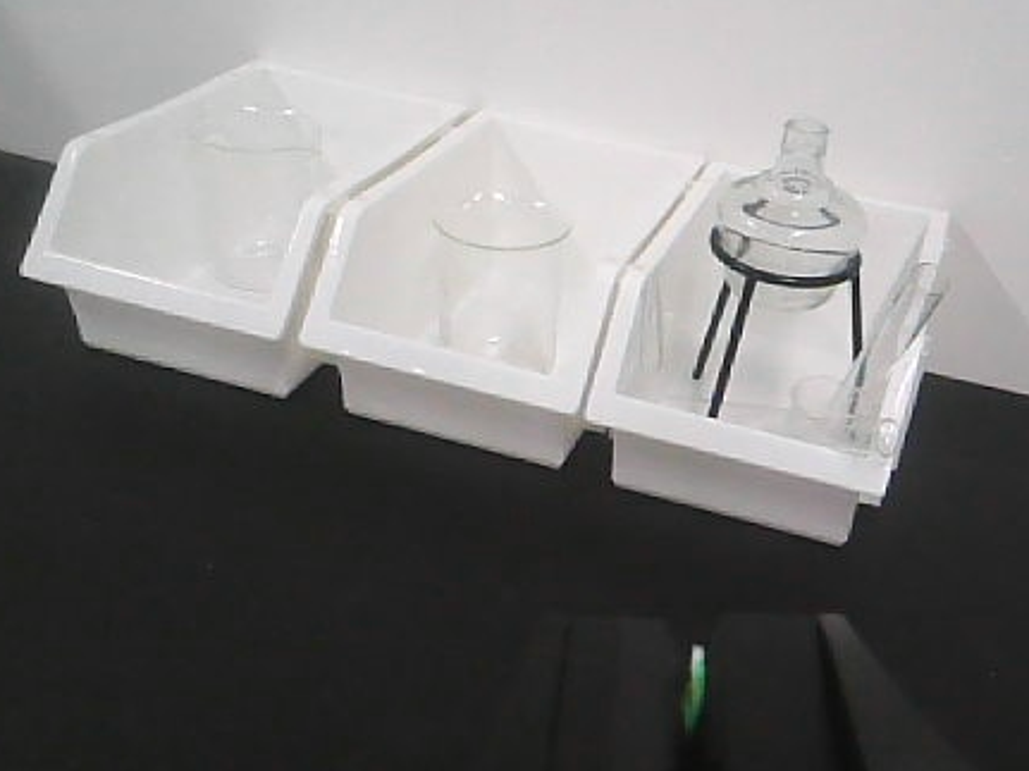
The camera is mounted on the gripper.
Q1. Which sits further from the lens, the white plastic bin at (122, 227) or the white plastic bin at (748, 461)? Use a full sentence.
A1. Of the pair the white plastic bin at (748, 461) and the white plastic bin at (122, 227), the one farther out is the white plastic bin at (122, 227).

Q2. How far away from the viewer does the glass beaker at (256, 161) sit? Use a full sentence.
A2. The glass beaker at (256, 161) has a depth from the camera of 73.0 centimeters.

